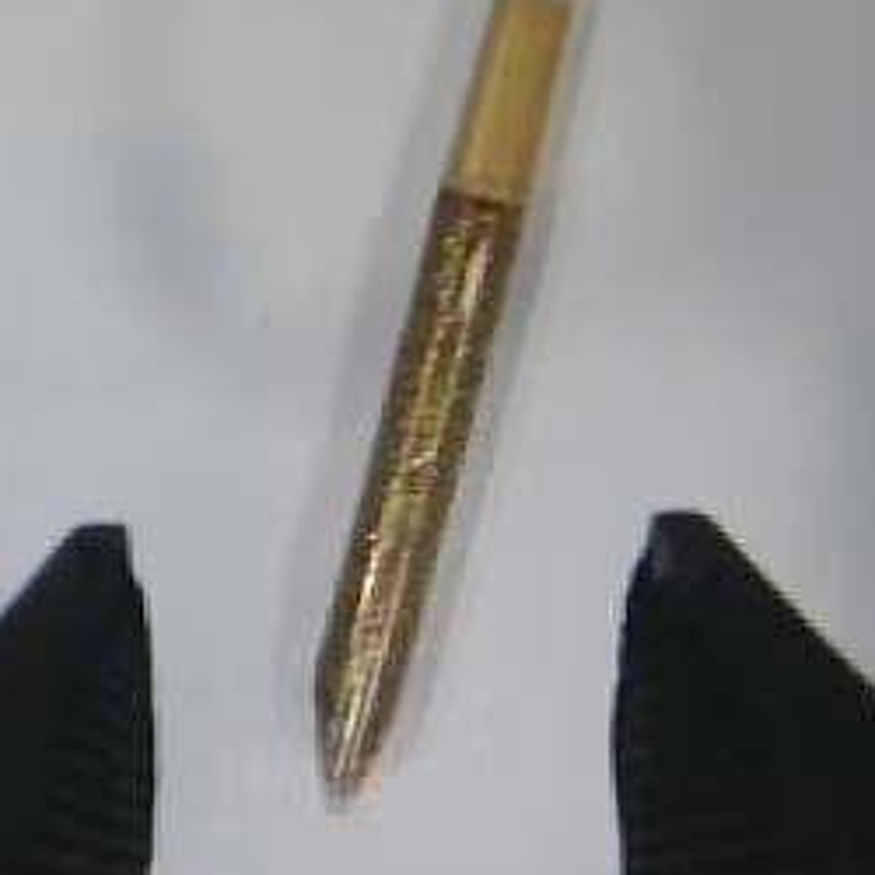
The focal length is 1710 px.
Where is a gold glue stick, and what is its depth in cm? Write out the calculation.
Location: (442, 383)
Opposite edges: (393, 374), (482, 397)
Size in pixels = sqrt((482 - 393)^2 + (397 - 374)^2) = 92 px
Real size: about 1.4 cm
Distance = focal length * real size / size in pixels = 1710 * 1.4 / 92 = 26.0 cm
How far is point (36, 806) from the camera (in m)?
0.088
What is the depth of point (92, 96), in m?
0.275
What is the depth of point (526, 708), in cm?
27.4
